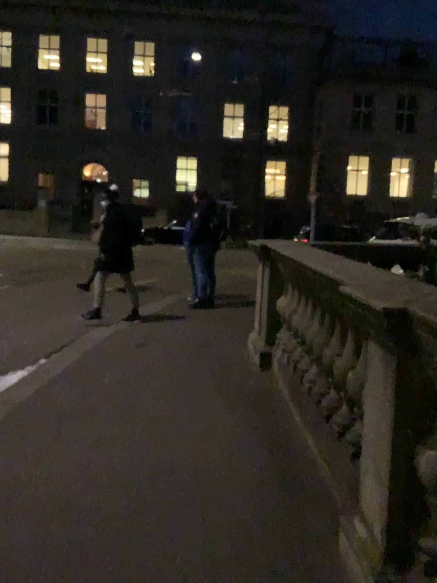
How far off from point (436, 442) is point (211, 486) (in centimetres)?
135

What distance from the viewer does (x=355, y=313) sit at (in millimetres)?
2485

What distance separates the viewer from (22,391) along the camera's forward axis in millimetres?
4489

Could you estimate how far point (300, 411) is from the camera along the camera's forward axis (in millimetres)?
3901

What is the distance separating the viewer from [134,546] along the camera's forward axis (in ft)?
7.98

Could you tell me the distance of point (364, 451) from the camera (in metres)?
2.17

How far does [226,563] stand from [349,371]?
46.9 inches

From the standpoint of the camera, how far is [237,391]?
455cm

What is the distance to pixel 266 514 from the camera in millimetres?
2704

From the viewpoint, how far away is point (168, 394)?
4.42 metres

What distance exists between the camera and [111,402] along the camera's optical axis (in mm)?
4207

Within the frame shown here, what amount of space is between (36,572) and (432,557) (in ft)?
4.55

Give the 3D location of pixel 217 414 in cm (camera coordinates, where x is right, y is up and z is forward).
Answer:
(-1, -80, 402)

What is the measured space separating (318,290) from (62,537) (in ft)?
6.35

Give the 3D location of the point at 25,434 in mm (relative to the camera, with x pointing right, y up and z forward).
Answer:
(-1124, -831, 3621)

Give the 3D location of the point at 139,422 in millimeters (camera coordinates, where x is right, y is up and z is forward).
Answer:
(-485, -812, 3828)
